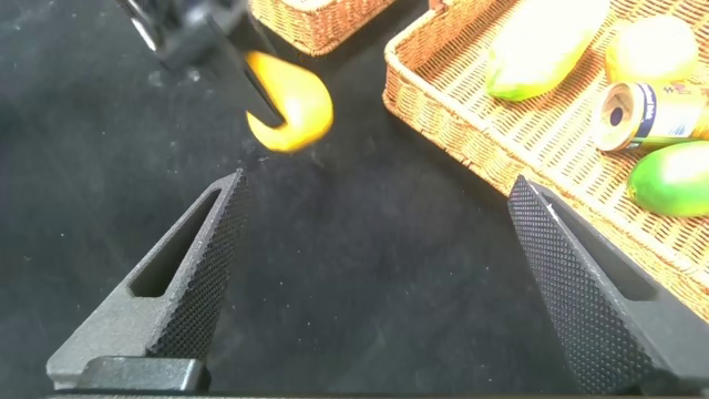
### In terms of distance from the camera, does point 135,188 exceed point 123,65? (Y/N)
N

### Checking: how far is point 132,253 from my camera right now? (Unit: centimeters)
Around 34.6 centimeters.

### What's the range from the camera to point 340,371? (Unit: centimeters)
Somewhere near 29.6 centimeters.

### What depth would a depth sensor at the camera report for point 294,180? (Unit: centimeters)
Maybe 37.7 centimeters.

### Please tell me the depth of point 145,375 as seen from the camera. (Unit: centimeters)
Looks like 6.2 centimeters.

